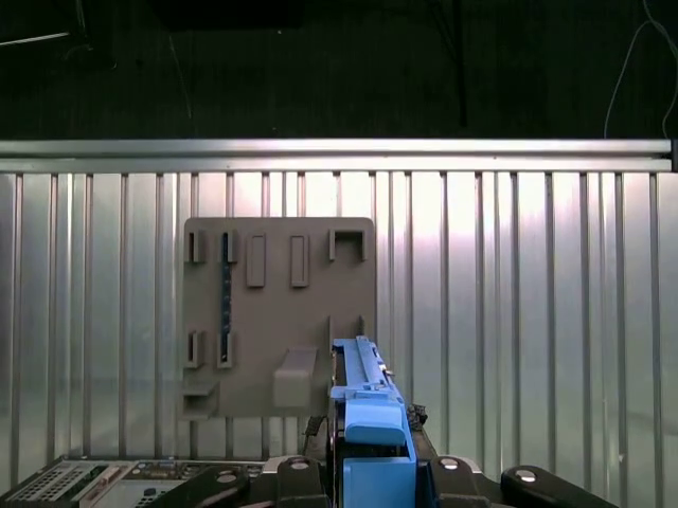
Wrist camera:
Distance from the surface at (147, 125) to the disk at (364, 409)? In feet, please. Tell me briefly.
Around 4.5 feet.
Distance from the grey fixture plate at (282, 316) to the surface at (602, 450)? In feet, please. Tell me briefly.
Around 1.3 feet.
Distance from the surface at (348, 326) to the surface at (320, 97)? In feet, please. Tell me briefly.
Around 3.3 feet.
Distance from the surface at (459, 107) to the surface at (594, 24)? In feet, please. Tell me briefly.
Around 1.7 feet.
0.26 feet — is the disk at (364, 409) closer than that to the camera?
No.
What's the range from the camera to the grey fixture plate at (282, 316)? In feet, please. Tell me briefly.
Estimated at 1.5 feet.
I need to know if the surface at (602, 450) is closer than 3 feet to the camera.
Yes.
